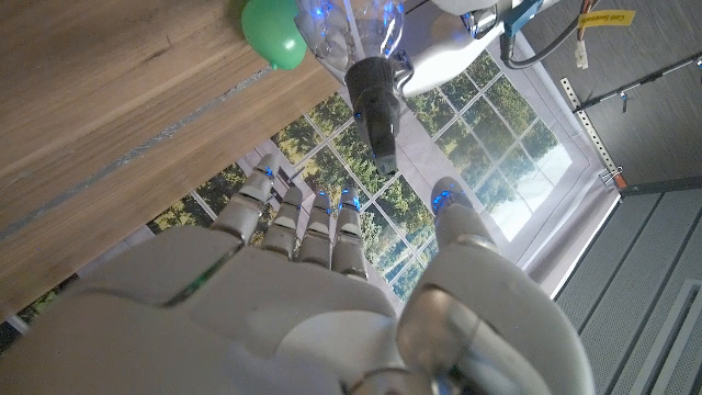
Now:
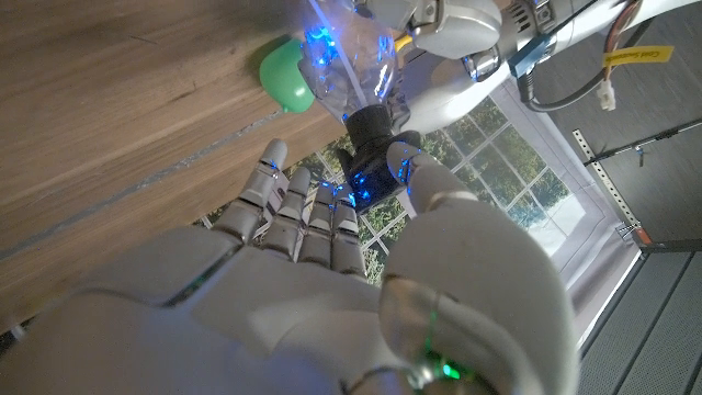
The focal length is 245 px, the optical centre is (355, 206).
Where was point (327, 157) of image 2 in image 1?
[316, 120]
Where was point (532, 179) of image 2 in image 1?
[523, 131]
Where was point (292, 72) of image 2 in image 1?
[279, 22]
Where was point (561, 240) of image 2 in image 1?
[548, 190]
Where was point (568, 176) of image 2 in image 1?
[558, 125]
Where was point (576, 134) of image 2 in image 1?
[564, 82]
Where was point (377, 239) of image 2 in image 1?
[373, 202]
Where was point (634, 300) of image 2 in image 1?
[607, 240]
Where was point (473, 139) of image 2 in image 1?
[465, 92]
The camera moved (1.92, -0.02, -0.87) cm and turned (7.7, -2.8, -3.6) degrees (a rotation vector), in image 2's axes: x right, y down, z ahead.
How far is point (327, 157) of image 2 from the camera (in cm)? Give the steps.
Match in image 1: (316, 120)
Lens distortion: small
Corrected for the turn = (316, 120) rotated by (-7.7, 2.8, 3.6) degrees = (334, 154)
Parallax in x = 334 - 327 = 7 px, too small to triangulate
Estimated depth ≈ 70.1 cm
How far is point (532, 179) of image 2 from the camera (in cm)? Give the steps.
Match in image 1: (523, 131)
Lens distortion: small
Corrected for the turn = (523, 131) rotated by (-7.7, 2.8, 3.6) degrees = (539, 175)
Parallax in x = 539 - 532 = 7 px, too small to triangulate
Estimated depth ≈ 83.2 cm
